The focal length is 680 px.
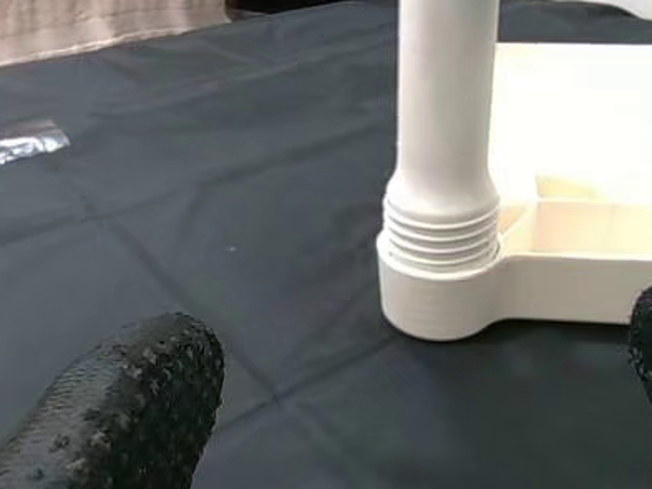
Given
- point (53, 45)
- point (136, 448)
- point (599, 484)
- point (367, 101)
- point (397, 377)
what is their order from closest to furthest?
point (136, 448) → point (599, 484) → point (397, 377) → point (367, 101) → point (53, 45)

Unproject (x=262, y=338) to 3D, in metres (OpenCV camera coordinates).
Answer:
(-0.026, 0.039, 0.285)

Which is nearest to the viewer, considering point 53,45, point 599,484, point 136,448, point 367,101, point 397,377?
point 136,448

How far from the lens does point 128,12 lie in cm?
112.6

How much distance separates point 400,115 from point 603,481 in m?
0.146

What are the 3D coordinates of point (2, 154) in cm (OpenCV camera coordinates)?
(-20.8, -5.8, 46.0)

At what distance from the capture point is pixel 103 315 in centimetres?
30.5

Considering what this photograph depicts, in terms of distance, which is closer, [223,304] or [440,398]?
[440,398]

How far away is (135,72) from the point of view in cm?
61.0

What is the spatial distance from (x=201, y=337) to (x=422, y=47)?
164 millimetres

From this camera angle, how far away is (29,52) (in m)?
1.077

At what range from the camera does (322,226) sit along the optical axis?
363 mm

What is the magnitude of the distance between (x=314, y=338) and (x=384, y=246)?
49mm

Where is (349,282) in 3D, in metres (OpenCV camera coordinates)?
(0.012, 0.018, 0.317)

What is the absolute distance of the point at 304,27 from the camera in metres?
0.737

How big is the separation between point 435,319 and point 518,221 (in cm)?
5.9

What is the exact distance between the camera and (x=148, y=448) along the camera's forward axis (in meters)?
0.075

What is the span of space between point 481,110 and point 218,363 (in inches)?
6.70

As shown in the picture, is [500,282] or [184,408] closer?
[184,408]

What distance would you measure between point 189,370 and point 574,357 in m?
0.213

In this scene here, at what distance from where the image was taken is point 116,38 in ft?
3.712

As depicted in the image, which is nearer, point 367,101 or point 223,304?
point 223,304

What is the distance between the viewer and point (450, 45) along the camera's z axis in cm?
22.5
